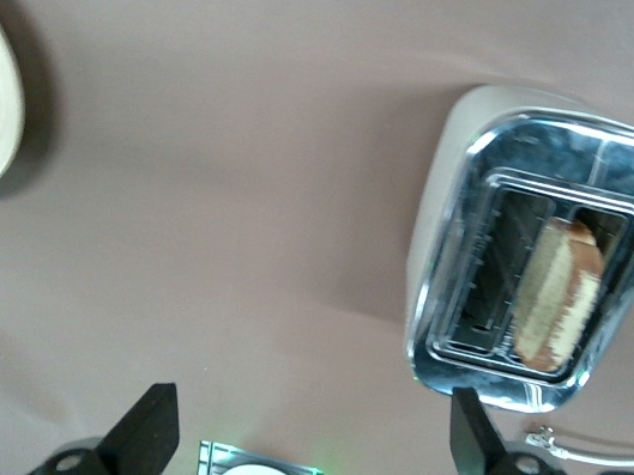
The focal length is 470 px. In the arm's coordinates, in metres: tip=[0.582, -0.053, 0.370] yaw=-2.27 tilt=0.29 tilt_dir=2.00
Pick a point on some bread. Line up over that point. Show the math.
Bread: pixel (557, 291)
Where the gripper would land: (378, 157)
Gap right in the image ≈ 0.133 m
Gap up in the image ≈ -0.040 m
Image right, in the arm's axes = (cos(yaw), sin(yaw)) = (cos(-2.27), sin(-2.27)) = (-0.644, -0.765)
Image up, in the arm's axes = (-sin(yaw), cos(yaw)) = (0.765, -0.644)
Move = gap right × image right + gap up × image up = 0.133 × (-0.644, -0.765) + (-0.040) × (0.765, -0.644) = (-0.116, -0.076) m
Goal = tip + move = (0.582, -0.053) + (-0.116, -0.076) = (0.466, -0.129) m
Length of the move = √((-0.116)² + (-0.076)²) = 0.139 m
Lined up to begin with (within 0.02 m)? 0.139 ≥ 0.02, so no
